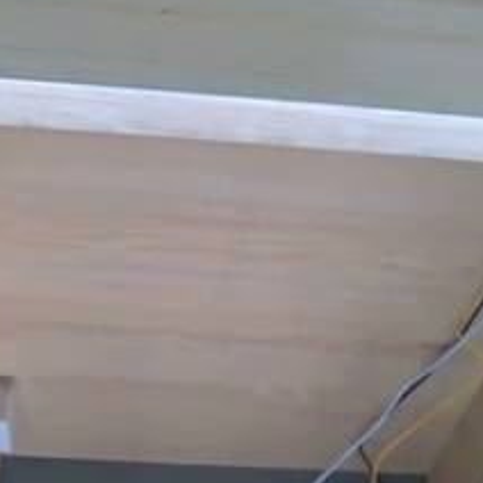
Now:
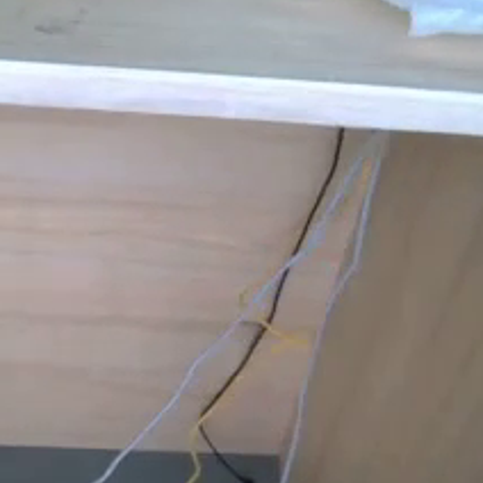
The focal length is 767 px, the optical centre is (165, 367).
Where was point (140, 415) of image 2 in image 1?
[298, 435]
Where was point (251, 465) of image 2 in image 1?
out of view
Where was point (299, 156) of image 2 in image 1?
out of view
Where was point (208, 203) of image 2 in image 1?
[423, 229]
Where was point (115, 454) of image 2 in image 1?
[265, 473]
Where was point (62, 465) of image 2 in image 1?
out of view
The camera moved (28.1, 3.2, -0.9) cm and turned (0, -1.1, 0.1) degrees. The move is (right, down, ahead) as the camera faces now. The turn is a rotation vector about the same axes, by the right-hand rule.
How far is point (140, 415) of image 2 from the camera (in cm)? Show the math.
Match in image 1: (298, 435)
Lens distortion: small
Corrected for the turn = (298, 435) rotated by (0, 1.1, -0.1) degrees = (313, 435)
Shift in x = 313 - 140 = 173 px
Pixels from centre = 313 - 165 = 148 px
Depth = (focal length * move right - pixels from centre * move ahead) / shift = (767 * 28.1 - 148 * (-0.9)) / 173 = (21552.7 - (-133.2)) / 173 = 21685.9 / 173 = 125.4 cm
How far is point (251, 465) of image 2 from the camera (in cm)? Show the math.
Match in image 1: out of view, so can't triangulate
Depth by eye ≈ 131.4 cm
